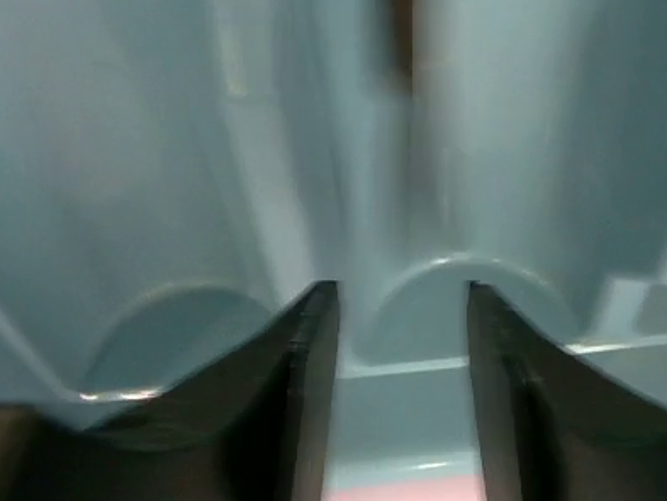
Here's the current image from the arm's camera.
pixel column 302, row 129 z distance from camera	18.1 cm.
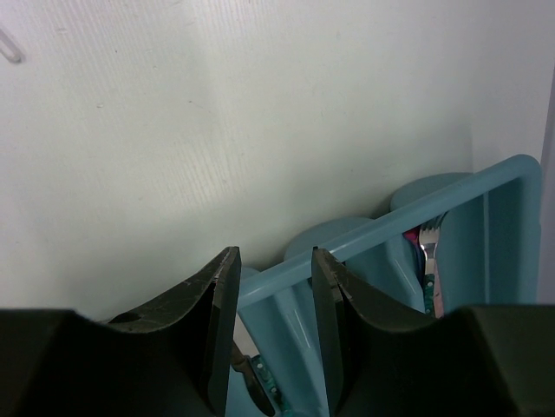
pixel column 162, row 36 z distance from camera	25.6 cm.
